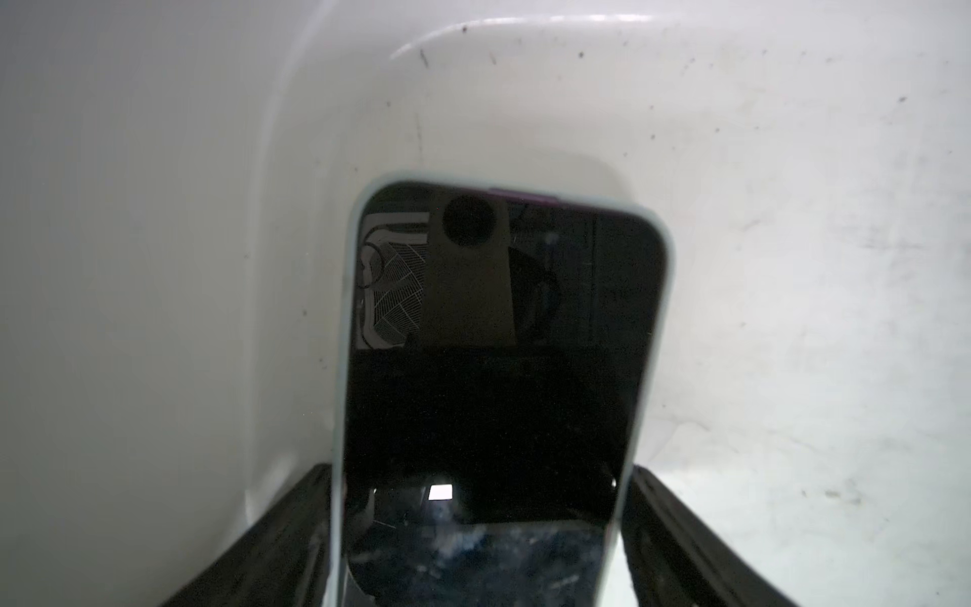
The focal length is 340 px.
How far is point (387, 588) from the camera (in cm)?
8.2
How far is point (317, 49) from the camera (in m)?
0.07
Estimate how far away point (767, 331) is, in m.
0.09
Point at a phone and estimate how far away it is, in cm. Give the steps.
Location: (483, 529)
Endpoints: (340, 390), (638, 414)
Apparent span = sqrt((638 - 340)**2 + (414 - 390)**2) = 299 px
Physical span ~ 7.1 cm
Distance = focal length * physical span / apparent span = 340 * 7.1 / 299 = 8.1 cm
